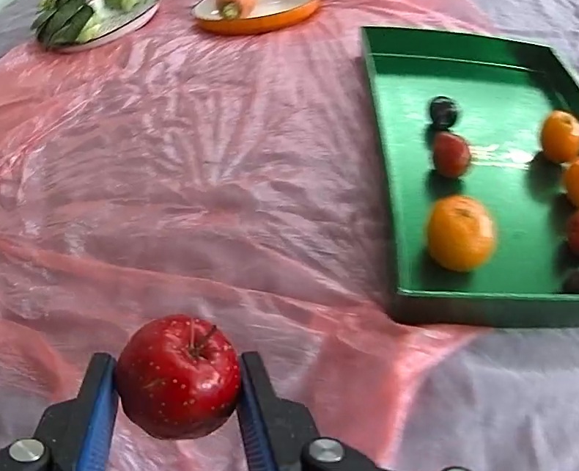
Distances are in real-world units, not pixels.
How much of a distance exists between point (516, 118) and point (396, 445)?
0.30 meters

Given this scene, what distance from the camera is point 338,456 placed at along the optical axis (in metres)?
0.07

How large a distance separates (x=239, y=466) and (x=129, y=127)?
0.32 m

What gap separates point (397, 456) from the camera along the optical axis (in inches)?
7.73

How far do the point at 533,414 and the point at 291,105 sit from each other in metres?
0.30

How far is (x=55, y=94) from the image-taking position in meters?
0.45

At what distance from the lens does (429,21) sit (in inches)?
18.44

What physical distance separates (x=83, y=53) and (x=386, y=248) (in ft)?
1.62

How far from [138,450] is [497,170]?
0.31m

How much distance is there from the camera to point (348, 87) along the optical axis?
0.39m

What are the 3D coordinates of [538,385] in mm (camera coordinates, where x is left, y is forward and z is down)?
(-141, 211, 77)

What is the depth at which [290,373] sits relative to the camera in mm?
226

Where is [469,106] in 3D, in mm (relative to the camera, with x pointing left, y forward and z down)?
(-168, 376, -114)

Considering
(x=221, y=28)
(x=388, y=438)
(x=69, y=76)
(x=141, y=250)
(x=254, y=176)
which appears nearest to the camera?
(x=388, y=438)

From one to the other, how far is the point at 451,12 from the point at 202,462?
0.54m

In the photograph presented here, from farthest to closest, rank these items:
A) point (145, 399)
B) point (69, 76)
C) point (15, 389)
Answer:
point (69, 76) > point (15, 389) > point (145, 399)

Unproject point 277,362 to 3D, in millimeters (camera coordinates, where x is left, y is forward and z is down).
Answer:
(5, 229, 65)

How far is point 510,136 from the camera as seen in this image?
0.35 m

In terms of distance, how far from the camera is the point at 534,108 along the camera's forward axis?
0.38 m

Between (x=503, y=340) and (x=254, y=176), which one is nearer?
(x=503, y=340)

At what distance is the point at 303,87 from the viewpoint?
39.9 cm

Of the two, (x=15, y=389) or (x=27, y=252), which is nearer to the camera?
(x=15, y=389)

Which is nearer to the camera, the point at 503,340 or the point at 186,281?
the point at 503,340
